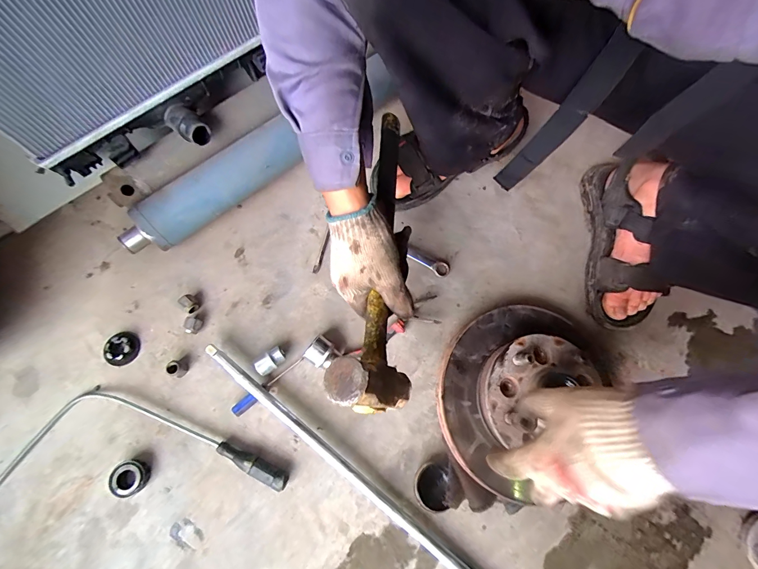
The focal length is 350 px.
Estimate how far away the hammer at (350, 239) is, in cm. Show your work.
Opposite edges: (384, 114), (378, 412)
True size across the line of sight ~ 33.4 cm
Apparent size = sqrt((384 - 378)**2 + (412 - 114)**2) = 298 px
Depth = focal length * true size / apparent size = 350 * 33.4 / 298 = 39.2 cm
